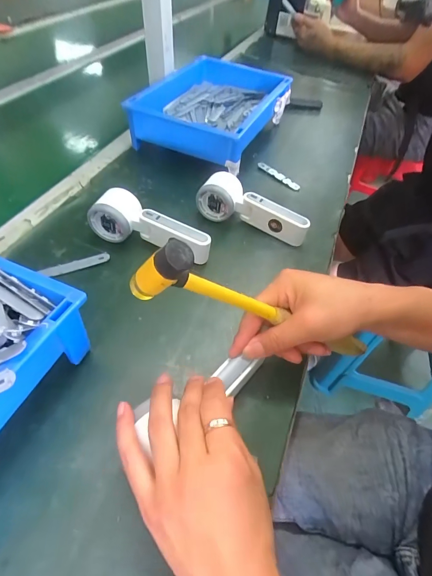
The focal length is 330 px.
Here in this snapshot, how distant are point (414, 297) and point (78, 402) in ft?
1.118

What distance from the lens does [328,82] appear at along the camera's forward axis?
1019 millimetres

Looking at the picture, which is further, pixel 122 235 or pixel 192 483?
pixel 122 235

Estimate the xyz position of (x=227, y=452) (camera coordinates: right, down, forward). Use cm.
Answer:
(0.7, 10.9, 21.9)

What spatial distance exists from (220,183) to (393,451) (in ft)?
1.414

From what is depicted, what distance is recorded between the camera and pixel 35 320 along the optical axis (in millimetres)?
278

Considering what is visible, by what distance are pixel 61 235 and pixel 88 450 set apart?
0.960ft

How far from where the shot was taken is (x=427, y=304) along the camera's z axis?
0.312m

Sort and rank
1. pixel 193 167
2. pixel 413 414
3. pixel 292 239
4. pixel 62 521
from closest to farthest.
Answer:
pixel 62 521
pixel 292 239
pixel 193 167
pixel 413 414

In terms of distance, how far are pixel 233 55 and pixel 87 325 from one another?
1.081 metres

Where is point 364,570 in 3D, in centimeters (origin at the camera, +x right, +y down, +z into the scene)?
(15.4, 29.4, 34.3)

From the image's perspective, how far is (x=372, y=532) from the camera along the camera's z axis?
1.233ft

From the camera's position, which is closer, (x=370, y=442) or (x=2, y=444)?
(x=2, y=444)

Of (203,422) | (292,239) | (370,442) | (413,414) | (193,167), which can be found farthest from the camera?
(413,414)

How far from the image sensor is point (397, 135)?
3.936 feet

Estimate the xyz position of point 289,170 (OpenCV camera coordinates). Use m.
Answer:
(0.134, -0.214, 0.605)

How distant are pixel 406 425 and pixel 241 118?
23.02 inches

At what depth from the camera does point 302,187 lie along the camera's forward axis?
1.901 ft

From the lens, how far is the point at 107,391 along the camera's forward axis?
1.096 feet

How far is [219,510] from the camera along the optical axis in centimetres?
20.2

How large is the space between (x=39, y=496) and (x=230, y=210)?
1.295 feet

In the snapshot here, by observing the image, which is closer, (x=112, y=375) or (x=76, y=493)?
(x=76, y=493)

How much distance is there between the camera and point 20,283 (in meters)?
0.300
